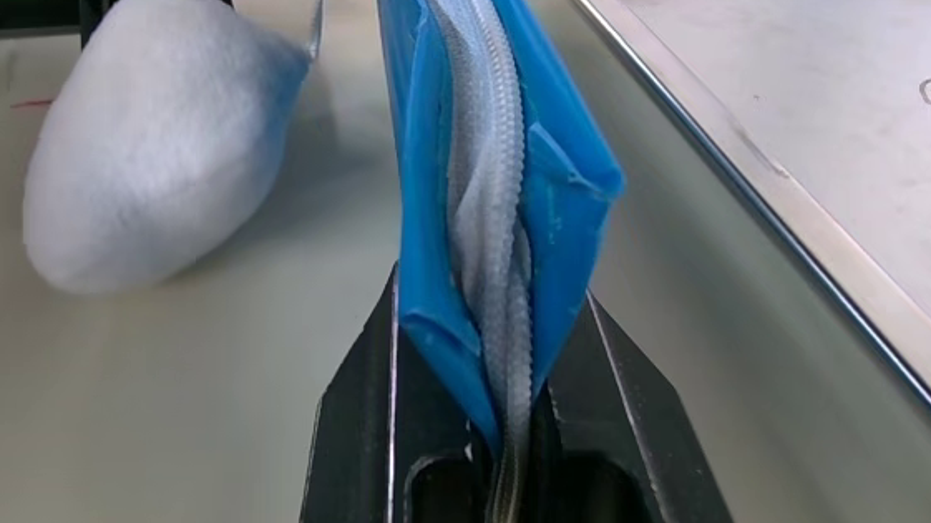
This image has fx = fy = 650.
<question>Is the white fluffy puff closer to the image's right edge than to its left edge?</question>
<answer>No.</answer>
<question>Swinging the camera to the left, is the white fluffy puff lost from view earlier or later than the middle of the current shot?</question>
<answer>Later.</answer>
